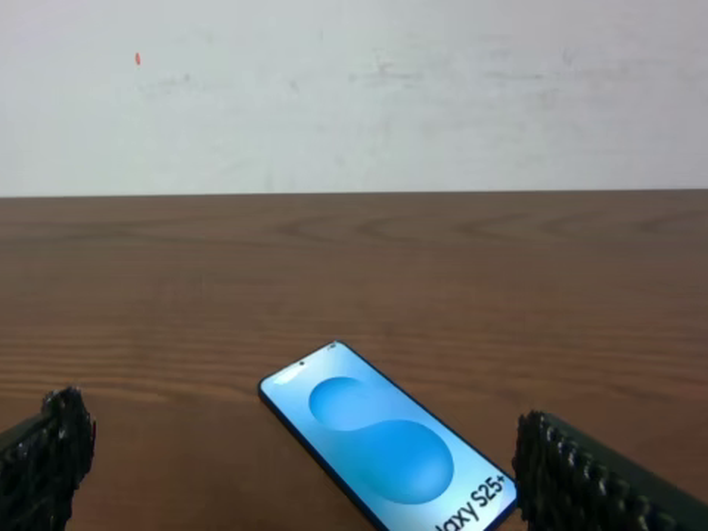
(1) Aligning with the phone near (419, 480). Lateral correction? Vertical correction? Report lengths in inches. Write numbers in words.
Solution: right three inches, down six inches
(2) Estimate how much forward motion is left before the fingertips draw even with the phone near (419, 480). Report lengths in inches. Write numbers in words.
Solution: four inches
